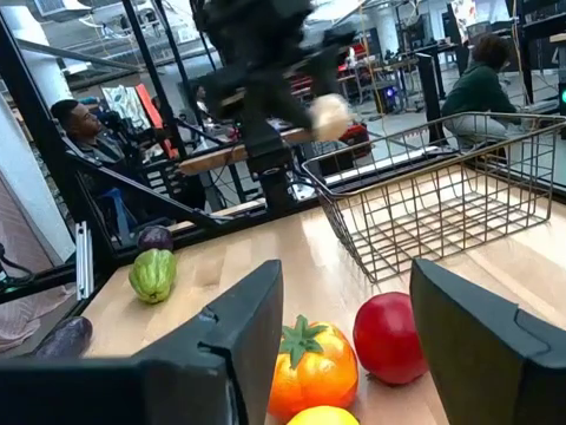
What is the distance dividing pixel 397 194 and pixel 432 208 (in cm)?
11.2

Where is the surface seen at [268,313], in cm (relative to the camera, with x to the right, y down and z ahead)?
(-0.3, 2.1, 8.0)

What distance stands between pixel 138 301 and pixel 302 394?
1.327 ft

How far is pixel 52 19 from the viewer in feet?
13.148

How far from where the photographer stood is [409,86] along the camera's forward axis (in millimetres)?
4588

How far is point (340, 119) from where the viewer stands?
0.390 m

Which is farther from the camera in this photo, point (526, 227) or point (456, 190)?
point (456, 190)

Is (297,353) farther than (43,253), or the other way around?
(43,253)

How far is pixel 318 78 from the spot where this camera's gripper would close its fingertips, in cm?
35.5

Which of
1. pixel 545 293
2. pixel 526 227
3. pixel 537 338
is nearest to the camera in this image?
pixel 537 338

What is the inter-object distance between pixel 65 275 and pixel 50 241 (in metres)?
2.982

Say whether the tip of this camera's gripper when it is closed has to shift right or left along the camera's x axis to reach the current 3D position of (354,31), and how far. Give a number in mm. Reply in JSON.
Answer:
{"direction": "right", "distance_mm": 60}

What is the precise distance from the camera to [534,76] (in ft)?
14.169

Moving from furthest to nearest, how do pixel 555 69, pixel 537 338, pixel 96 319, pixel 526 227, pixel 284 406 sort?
pixel 555 69 → pixel 96 319 → pixel 526 227 → pixel 284 406 → pixel 537 338

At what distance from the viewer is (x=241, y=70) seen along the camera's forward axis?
1.255ft

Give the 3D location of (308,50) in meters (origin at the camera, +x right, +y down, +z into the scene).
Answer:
(0.028, -0.174, 0.410)

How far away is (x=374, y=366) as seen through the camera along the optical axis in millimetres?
291

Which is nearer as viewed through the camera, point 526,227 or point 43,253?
point 526,227

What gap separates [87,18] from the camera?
4.043m

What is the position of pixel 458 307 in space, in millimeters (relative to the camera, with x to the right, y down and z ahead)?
(36, 19, 76)

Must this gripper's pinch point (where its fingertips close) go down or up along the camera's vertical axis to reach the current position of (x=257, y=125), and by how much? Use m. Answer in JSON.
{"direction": "up", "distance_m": 0.178}

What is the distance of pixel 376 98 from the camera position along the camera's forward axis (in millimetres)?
4608

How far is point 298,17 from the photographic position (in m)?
0.387

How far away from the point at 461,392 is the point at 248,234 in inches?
26.22

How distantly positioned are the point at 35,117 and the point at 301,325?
68.5cm

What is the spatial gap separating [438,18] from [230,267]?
190.05 inches

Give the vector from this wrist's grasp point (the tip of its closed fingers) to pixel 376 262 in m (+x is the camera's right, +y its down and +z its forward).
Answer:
(0.101, 0.045, 0.372)
